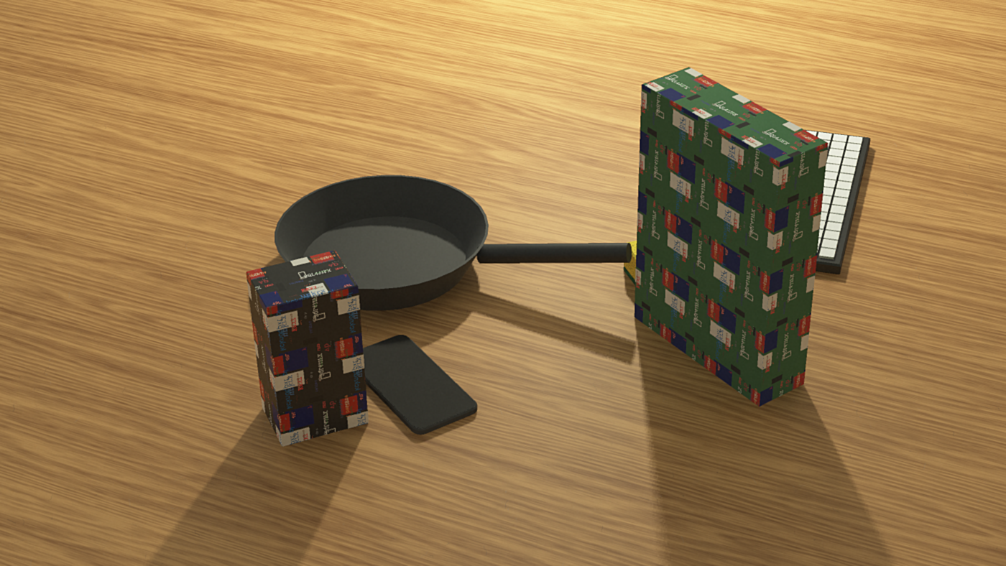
How far does the camera sit from the phone located at (414, 386) (metres)? A rough figure will do. Number only. -> 1.7
How far apart, point to point, are the box located at (727, 232) and the pan located at (410, 238) (metres)? A rough figure will do. Number only. -> 0.5
Distance of the spot at (386, 87) from the lens (metres)? A rough figure will do. Number only. -> 2.3
Depth estimate for the box located at (727, 232), please. (Unit: metres) A rough figure will do. Number only. -> 1.7
Depth estimate for the spot at (739, 345), please. (Unit: metres) A rough figure will do. Number only. -> 1.7
How far does the camera sit from the spot at (823, 133) (metres)? A rough figure will do. Number only. -> 2.2
what is distance of the spot at (722, 114) to the camera
(Unit: metres) A rough figure will do. Number only. -> 1.6
Could you estimate how far the pan located at (410, 238) is from the camera (metres)? A rough figure will do. Number only. -> 2.0
